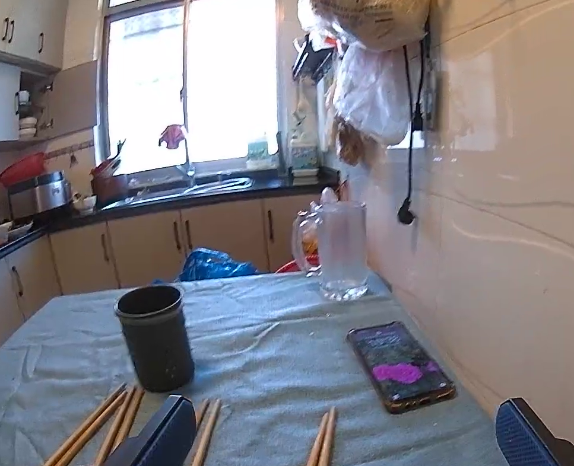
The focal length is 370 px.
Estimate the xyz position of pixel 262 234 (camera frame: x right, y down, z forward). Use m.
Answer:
(-0.108, 0.006, 1.624)

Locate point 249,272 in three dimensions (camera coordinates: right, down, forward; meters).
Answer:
(-0.099, 0.102, 0.952)

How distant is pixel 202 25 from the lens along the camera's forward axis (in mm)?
1987

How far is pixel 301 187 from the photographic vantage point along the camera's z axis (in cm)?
159.9

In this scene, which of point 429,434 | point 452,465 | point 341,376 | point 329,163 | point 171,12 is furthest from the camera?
point 171,12

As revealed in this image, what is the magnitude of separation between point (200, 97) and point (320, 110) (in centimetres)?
77.9

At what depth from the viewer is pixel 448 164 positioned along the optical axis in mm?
602

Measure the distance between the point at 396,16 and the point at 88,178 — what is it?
2.019m

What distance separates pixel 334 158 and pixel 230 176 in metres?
0.657

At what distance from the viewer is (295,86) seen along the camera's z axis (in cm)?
196.9

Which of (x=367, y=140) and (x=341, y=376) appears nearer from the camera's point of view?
(x=341, y=376)

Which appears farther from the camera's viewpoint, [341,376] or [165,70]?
[165,70]

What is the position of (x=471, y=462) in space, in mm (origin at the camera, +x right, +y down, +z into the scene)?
(149, 188, 229)

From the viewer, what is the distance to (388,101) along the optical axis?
747 mm

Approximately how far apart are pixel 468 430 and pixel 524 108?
1.285 ft

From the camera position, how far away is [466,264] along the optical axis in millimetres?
563

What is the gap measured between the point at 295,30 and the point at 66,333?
79.60 inches

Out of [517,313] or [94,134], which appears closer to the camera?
[517,313]

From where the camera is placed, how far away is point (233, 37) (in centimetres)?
201.9

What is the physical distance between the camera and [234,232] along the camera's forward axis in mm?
1614

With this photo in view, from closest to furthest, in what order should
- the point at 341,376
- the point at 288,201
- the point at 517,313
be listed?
the point at 341,376
the point at 517,313
the point at 288,201

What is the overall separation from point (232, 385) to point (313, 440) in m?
0.127

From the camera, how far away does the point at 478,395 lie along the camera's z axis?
0.517 metres
